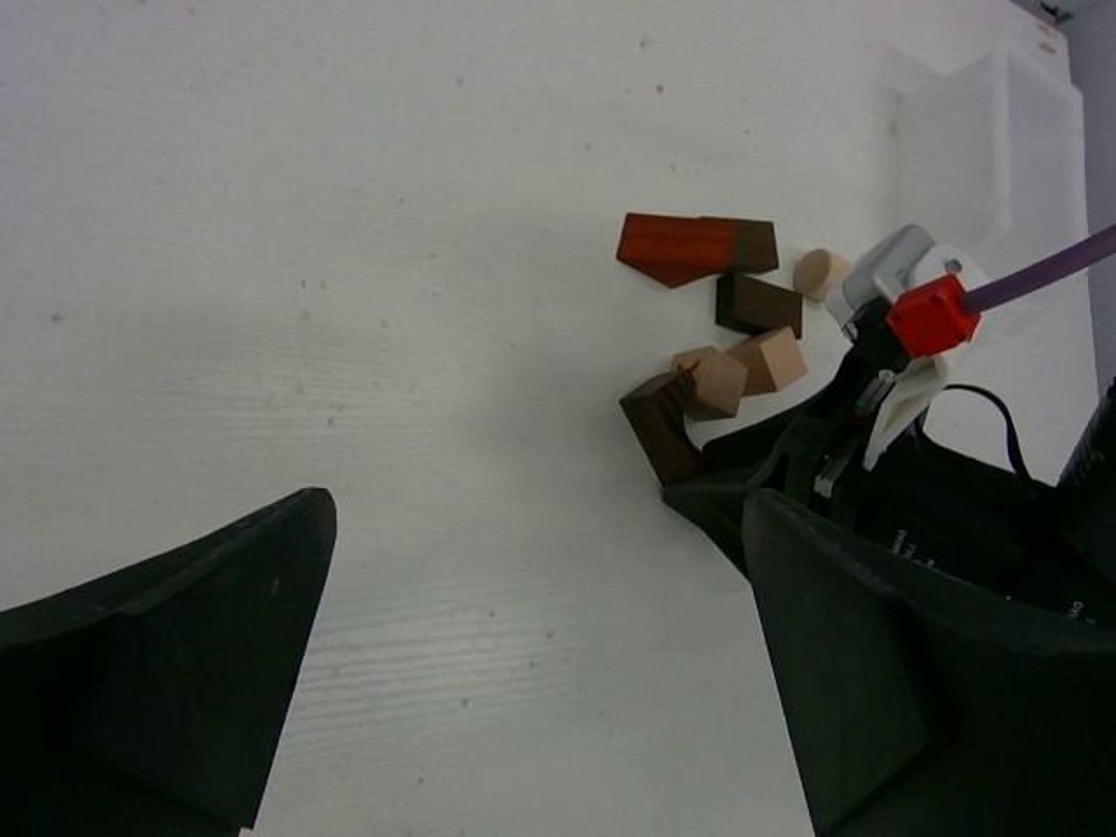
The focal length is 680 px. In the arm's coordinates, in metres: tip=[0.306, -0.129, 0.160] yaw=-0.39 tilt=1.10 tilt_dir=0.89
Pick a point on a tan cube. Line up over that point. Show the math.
Tan cube: at (719, 375)
Where the gripper would land: (356, 540)
Offset right in the picture ≈ 0.179 m
Offset up in the picture ≈ 0.088 m
Picture right, in the arm's axes = (cos(yaw), sin(yaw)) = (cos(-0.39), sin(-0.39)) = (0.925, -0.380)
Picture up, in the arm's axes = (-sin(yaw), cos(yaw)) = (0.380, 0.925)
Move = offset right · picture right + offset up · picture up = 0.179 · (0.925, -0.380) + 0.088 · (0.380, 0.925) = (0.199, 0.013) m
Target = tip + move = (0.306, -0.129) + (0.199, 0.013) = (0.505, -0.116) m
Distance to move = √(0.199² + 0.013²) = 0.199 m
Lined up before moving (within 0.02 m)? 0.199 ≥ 0.02, so no
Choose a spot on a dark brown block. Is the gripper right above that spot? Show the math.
Dark brown block: at (754, 306)
Where the gripper would land: (356, 540)
Offset right in the picture ≈ 0.221 m
Offset up in the picture ≈ 0.138 m
Picture right, in the arm's axes = (cos(yaw), sin(yaw)) = (cos(-0.39), sin(-0.39)) = (0.925, -0.380)
Picture up, in the arm's axes = (-sin(yaw), cos(yaw)) = (0.380, 0.925)
Move = offset right · picture right + offset up · picture up = 0.221 · (0.925, -0.380) + 0.138 · (0.380, 0.925) = (0.257, 0.044) m
Target = tip + move = (0.306, -0.129) + (0.257, 0.044) = (0.563, -0.085) m
Distance to move = √(0.257² + 0.044²) = 0.261 m
Lined up (within 0.02 m)? 0.261 ≥ 0.02, so no
